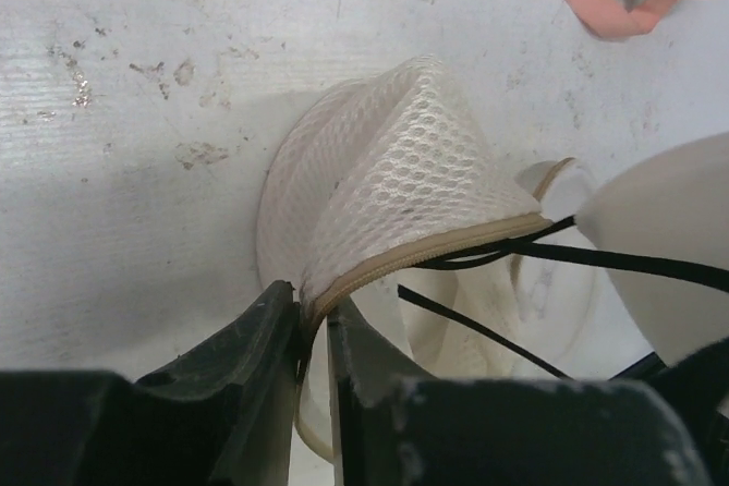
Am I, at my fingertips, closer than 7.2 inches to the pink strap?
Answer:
No
